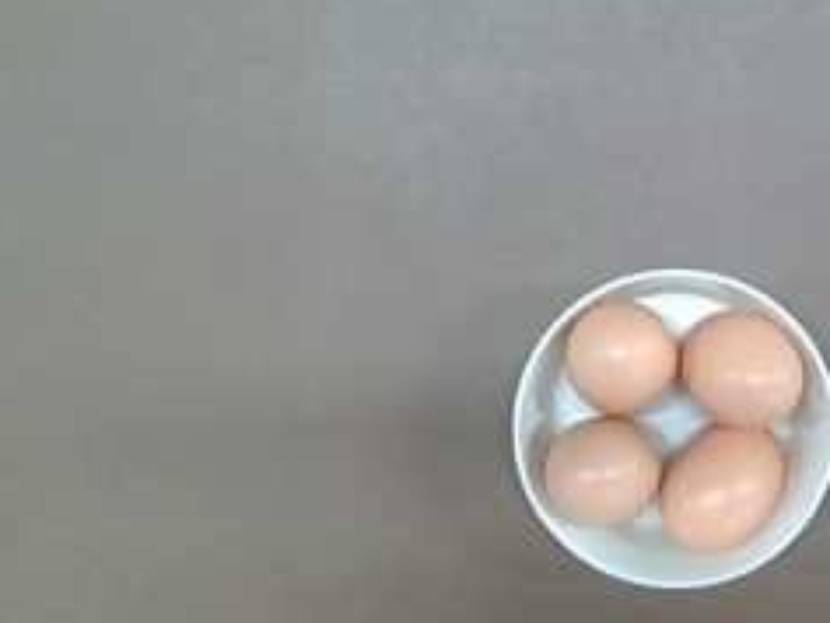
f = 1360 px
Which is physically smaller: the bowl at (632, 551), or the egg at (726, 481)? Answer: The egg.
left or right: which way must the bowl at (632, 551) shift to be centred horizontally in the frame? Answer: Left.
